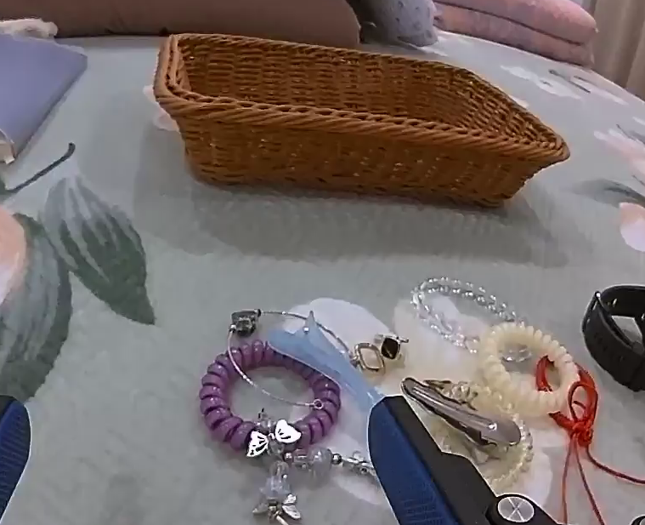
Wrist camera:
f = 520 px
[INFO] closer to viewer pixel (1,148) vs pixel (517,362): pixel (517,362)
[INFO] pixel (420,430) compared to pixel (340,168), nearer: pixel (420,430)
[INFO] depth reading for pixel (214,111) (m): 0.275
